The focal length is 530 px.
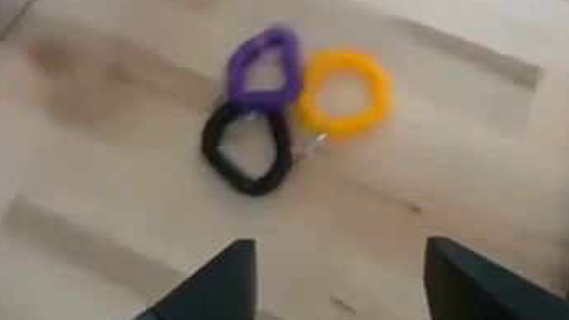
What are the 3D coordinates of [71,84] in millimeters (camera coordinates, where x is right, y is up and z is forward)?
(-119, 42, 304)

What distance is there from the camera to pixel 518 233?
26.0cm

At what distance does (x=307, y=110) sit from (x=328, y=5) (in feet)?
0.21

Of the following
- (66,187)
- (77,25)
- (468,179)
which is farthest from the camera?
(77,25)

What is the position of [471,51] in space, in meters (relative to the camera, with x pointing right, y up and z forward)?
(0.101, 0.058, 0.286)

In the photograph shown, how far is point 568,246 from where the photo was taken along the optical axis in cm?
25.6

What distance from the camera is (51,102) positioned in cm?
30.2

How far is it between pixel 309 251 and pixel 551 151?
5.29 inches

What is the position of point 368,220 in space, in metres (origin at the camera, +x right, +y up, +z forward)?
(0.042, -0.031, 0.269)

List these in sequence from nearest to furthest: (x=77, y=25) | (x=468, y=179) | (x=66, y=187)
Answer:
(x=468, y=179)
(x=66, y=187)
(x=77, y=25)

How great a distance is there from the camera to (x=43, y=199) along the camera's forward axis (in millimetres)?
289

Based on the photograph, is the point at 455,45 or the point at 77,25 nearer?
the point at 455,45

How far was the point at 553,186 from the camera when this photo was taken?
0.26m

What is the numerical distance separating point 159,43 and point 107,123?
5.4 cm

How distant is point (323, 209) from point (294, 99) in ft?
0.20

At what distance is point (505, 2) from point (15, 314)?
0.31 metres

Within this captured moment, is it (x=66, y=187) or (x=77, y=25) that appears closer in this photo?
(x=66, y=187)

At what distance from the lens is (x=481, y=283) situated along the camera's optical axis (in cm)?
8.4

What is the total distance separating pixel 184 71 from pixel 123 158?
0.06 meters

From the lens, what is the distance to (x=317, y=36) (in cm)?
29.7

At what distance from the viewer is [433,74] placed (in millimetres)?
285

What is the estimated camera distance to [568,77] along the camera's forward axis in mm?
277
